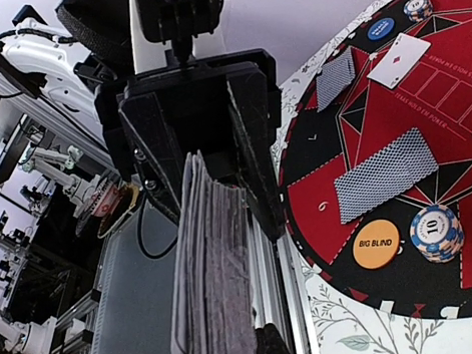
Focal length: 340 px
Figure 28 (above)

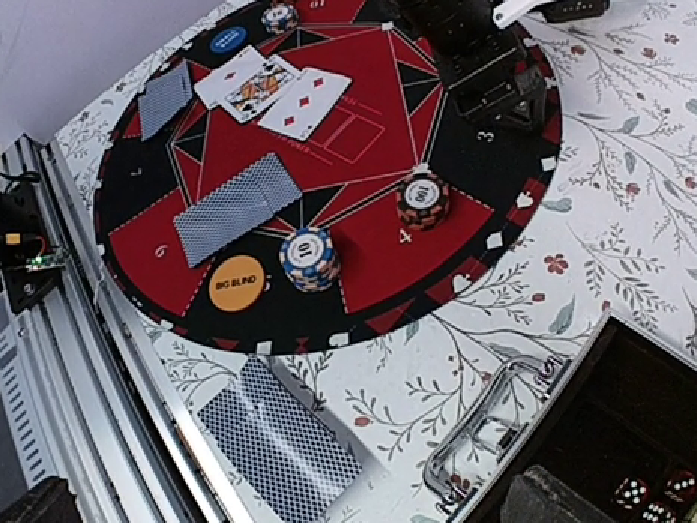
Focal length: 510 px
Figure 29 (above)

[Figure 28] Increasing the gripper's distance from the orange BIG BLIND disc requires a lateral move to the left.
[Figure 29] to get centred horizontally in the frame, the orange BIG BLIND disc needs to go right.
